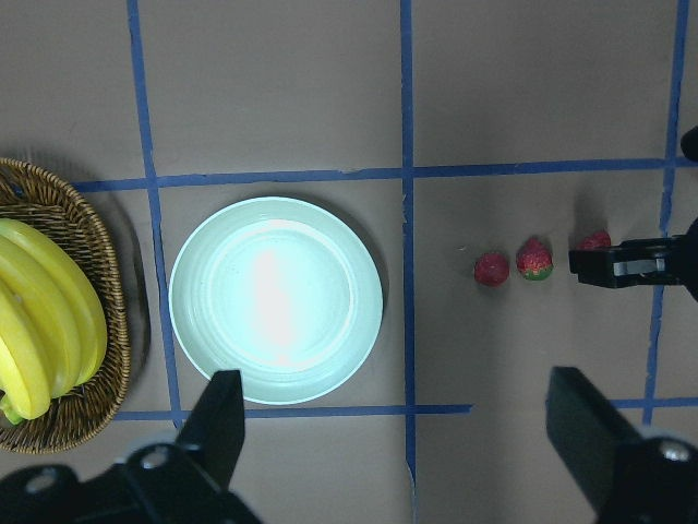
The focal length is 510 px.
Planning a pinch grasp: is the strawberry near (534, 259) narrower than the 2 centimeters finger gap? no
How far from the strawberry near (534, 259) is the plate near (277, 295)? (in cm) 23.9 centimeters
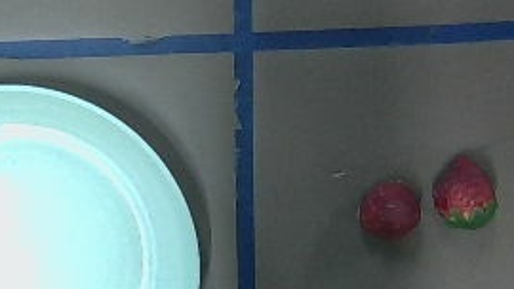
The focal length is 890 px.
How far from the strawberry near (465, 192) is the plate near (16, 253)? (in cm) 23.9 centimeters
